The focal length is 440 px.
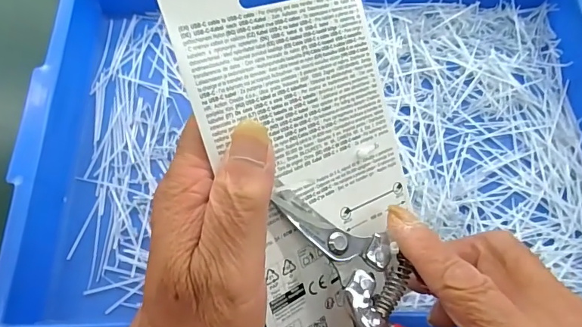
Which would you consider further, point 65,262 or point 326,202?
point 65,262

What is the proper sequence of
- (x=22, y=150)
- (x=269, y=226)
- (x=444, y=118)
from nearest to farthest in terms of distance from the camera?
(x=269, y=226), (x=22, y=150), (x=444, y=118)

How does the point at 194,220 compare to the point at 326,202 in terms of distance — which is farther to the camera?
the point at 326,202

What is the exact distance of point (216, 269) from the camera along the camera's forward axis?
0.540ft

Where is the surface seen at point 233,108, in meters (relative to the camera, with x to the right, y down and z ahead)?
(-0.024, -0.023, 0.186)

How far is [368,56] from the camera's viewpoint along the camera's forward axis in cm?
22.0

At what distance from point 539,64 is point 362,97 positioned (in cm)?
22.9

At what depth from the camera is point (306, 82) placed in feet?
0.669

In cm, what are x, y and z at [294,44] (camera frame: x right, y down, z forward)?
(0.1, -5.4, 19.9)

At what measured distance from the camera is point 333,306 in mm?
214

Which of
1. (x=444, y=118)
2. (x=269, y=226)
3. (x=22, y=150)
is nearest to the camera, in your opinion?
(x=269, y=226)

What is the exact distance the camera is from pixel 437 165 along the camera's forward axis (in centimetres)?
32.5

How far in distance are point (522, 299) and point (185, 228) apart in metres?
0.140

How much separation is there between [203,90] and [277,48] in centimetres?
4.0

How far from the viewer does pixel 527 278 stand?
0.184 m

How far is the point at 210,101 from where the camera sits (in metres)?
0.181

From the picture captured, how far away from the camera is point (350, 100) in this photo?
21.7 centimetres

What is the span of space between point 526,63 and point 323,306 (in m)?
0.281

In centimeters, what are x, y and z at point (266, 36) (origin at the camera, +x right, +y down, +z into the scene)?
(-1.1, -5.6, 19.2)

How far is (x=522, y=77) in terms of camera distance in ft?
1.176

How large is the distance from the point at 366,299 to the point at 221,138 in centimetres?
9.7

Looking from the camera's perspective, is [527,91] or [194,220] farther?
[527,91]

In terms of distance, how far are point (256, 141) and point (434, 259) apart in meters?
0.093
